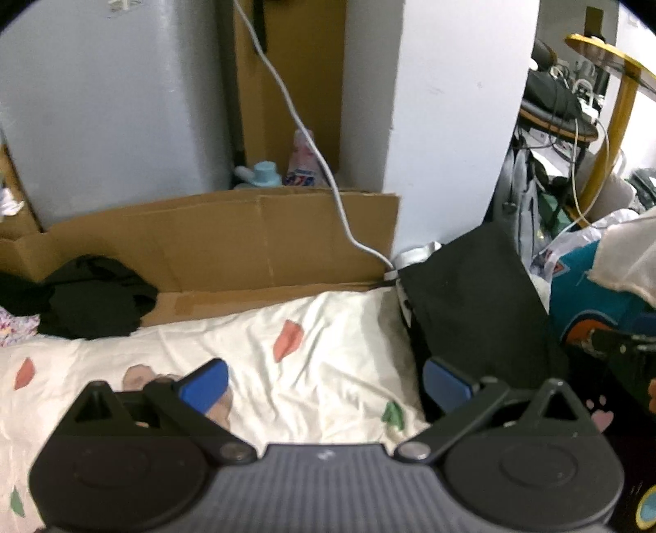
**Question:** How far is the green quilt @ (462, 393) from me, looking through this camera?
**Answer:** Not in view.

